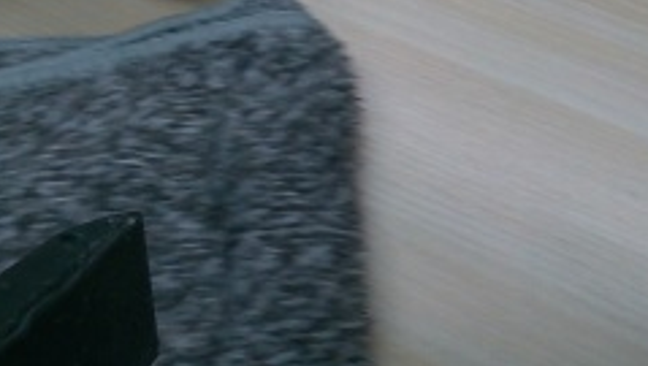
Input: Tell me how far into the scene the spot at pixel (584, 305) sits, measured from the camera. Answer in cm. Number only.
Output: 13.4
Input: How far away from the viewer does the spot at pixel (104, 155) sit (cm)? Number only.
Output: 16.4
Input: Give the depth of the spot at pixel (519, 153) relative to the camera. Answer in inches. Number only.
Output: 6.1
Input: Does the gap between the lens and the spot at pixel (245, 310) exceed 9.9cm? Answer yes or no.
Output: Yes
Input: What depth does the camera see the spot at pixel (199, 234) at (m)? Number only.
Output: 0.150
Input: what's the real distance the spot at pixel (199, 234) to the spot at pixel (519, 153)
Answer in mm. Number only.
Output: 86
